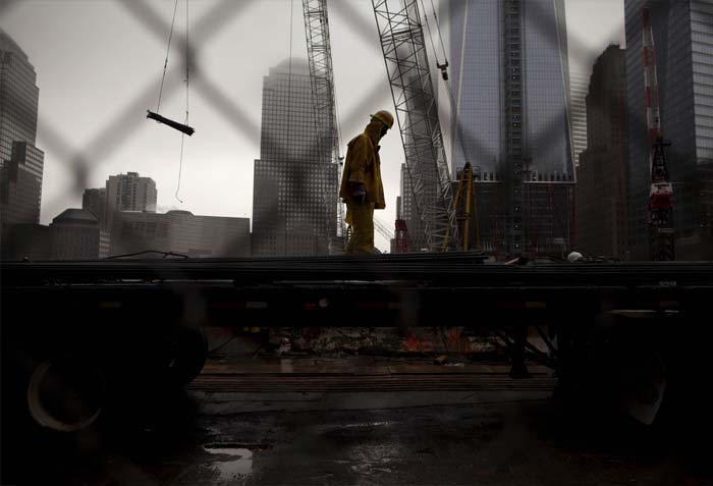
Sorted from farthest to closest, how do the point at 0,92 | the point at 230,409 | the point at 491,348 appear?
the point at 491,348
the point at 230,409
the point at 0,92

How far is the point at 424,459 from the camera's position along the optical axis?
316cm

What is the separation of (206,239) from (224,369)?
4.12 m

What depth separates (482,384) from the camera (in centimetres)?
538

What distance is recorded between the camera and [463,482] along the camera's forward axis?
8.99 feet

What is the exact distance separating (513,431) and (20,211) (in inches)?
151

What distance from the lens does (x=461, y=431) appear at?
12.4ft

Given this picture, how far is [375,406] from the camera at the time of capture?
459 centimetres

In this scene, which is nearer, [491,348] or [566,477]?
[566,477]

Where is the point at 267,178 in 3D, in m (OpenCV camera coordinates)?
(-0.60, -0.43, 2.98)

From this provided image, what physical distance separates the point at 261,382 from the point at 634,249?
14.9 ft

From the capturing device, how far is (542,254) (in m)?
5.14

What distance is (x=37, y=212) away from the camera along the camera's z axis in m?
2.16

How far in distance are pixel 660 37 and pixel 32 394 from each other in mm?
5117

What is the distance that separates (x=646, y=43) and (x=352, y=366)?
5560 mm

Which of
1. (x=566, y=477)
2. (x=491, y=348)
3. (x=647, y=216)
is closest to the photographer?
(x=566, y=477)

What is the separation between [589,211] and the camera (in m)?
4.86

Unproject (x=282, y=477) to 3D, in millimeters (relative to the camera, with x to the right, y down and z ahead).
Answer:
(-469, 1487, 2812)

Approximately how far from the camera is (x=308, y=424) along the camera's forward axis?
13.1ft

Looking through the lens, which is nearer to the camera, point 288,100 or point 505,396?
point 288,100

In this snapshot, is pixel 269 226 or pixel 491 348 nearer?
pixel 269 226

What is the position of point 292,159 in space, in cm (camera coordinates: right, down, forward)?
(-43, -56, 297)

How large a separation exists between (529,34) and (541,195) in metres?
1.53
